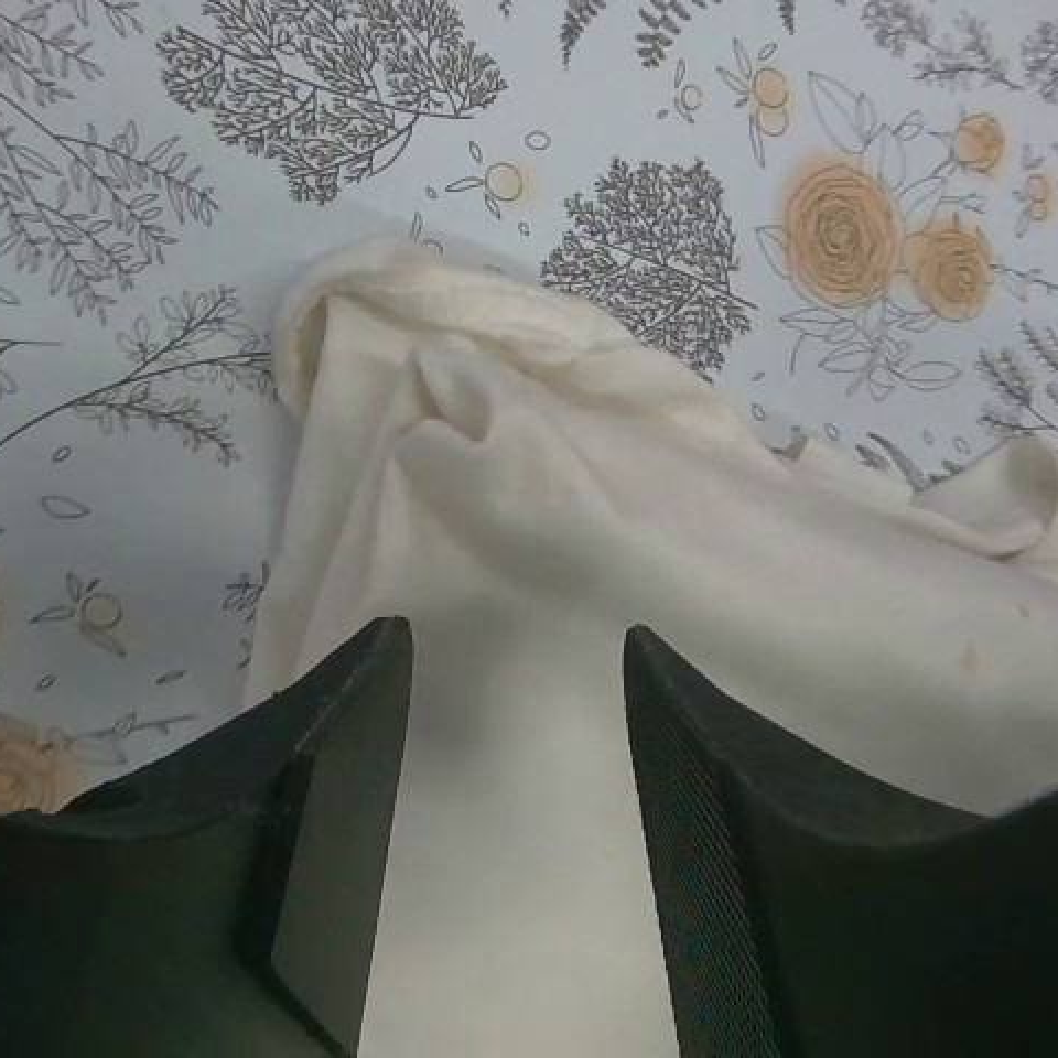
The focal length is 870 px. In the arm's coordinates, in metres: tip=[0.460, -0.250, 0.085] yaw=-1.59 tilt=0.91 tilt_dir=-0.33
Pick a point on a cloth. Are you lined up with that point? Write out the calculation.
Cloth: at (523, 483)
Spot straight below the gripper: (461, 621)
Offset right in the image ≈ 0.008 m
Offset up in the image ≈ 0.028 m
Image right, in the arm's axes = (cos(yaw), sin(yaw)) = (cos(-1.59), sin(-1.59)) = (-0.019, -1.000)
Image up, in the arm's axes = (-sin(yaw), cos(yaw)) = (1.000, -0.019)
Move = offset right × image right + offset up × image up = 0.008 × (-0.019, -1.000) + 0.028 × (1.000, -0.019) = (0.028, -0.009) m
Goal = tip + move = (0.460, -0.250) + (0.028, -0.009) = (0.488, -0.259) m
Length of the move = √(0.028² + (-0.009)²) = 0.029 m
Lined up (within 0.02 m)? 0.029 ≥ 0.02, so no
